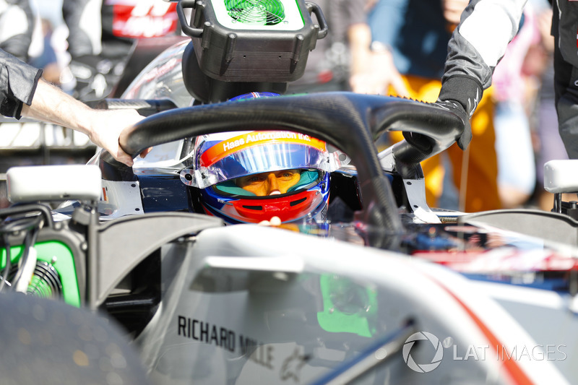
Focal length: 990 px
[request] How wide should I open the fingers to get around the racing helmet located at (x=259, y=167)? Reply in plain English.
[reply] About 0.27 m, judging by the image.
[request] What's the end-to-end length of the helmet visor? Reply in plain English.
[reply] It's 0.28 m long.
